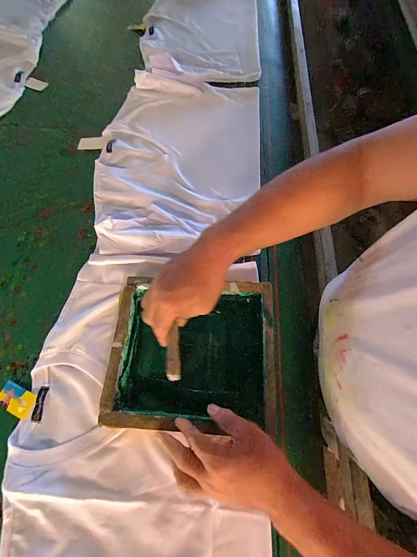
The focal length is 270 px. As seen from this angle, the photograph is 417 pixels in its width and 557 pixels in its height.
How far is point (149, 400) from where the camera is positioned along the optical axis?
0.442 meters

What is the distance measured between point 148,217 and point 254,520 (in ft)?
1.727

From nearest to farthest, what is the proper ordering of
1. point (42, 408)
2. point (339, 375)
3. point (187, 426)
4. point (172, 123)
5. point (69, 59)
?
point (339, 375) → point (187, 426) → point (42, 408) → point (172, 123) → point (69, 59)

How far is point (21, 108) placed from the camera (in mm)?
729

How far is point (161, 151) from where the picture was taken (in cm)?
64.9

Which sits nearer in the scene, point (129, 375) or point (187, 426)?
point (187, 426)

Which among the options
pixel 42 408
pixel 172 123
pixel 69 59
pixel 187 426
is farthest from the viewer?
pixel 69 59

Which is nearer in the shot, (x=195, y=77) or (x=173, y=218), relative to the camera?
(x=173, y=218)

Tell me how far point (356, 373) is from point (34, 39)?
1.242 meters

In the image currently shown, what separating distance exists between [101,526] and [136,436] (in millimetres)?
111

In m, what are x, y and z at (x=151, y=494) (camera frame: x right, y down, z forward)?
(-0.083, 0.311, 0.409)

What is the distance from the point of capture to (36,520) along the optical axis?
0.399 m

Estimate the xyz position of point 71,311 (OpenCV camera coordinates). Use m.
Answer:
(-0.256, 0.060, 0.510)

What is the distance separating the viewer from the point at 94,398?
1.514 feet

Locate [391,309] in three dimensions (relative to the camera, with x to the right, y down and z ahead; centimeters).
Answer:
(19.0, 3.1, 28.2)

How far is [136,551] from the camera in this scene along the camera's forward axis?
1.250 ft

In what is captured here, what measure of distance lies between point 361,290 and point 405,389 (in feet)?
0.391

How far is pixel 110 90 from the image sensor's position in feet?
2.461

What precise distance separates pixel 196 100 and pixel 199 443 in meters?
0.779

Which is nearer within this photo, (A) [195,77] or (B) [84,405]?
(B) [84,405]

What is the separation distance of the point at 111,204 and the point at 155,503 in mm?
542

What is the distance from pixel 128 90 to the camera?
2.394 feet

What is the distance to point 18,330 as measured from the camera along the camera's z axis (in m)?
0.518
